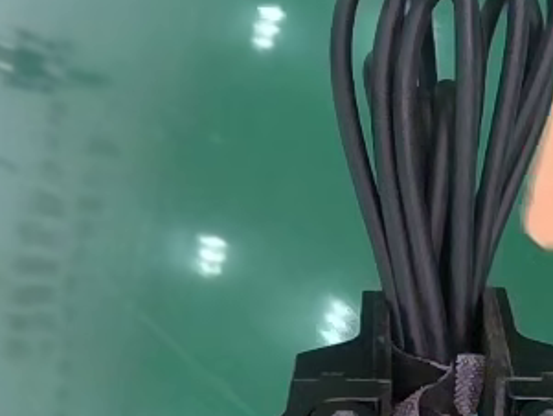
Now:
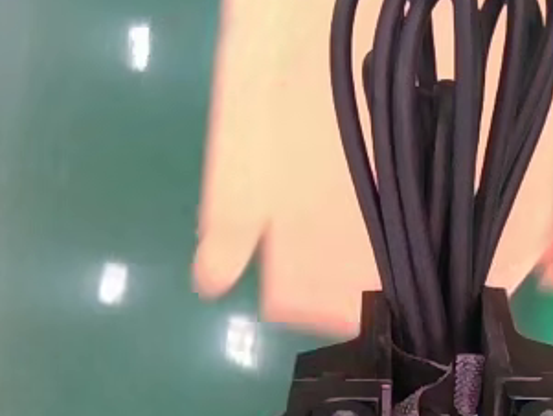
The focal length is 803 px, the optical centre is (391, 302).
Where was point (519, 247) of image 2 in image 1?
out of view
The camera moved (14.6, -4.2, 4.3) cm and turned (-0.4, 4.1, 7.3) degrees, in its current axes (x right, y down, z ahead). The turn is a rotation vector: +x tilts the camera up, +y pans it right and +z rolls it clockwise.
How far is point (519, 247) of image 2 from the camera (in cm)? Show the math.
In image 1: out of view, so can't triangulate
Depth by eye ~ 33.1 cm
